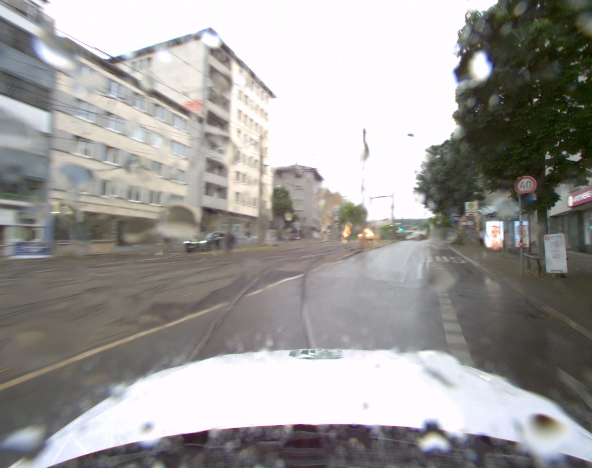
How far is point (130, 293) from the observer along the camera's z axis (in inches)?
312

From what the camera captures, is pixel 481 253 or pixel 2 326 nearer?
pixel 2 326

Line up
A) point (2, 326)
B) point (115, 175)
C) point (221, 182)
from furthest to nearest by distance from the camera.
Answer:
1. point (221, 182)
2. point (115, 175)
3. point (2, 326)

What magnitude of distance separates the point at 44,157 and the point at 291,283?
22254 mm

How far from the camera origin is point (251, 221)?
4821 cm

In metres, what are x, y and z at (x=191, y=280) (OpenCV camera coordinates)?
(-3.14, 1.36, 10.00)

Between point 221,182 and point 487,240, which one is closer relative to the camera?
point 487,240

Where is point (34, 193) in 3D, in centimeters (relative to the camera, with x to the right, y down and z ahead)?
(-1760, -270, 2280)

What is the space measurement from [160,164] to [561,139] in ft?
102

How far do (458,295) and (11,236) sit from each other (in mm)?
25298

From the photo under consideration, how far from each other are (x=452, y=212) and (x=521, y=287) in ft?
112

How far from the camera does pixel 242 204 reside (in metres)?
44.2

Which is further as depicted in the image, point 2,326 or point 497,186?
point 497,186

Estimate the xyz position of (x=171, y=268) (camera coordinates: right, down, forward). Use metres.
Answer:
(-5.09, 1.38, 13.67)

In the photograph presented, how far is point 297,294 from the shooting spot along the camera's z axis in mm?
7637

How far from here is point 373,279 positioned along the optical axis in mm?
10181

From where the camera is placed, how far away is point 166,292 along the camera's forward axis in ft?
26.4

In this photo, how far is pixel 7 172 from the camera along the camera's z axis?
20.7 metres

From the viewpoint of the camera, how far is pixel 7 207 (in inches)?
813

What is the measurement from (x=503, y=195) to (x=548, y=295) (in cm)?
462

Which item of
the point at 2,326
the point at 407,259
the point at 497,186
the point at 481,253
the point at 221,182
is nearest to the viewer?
the point at 2,326

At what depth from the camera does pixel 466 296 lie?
25.0 feet

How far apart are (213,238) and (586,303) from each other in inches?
903
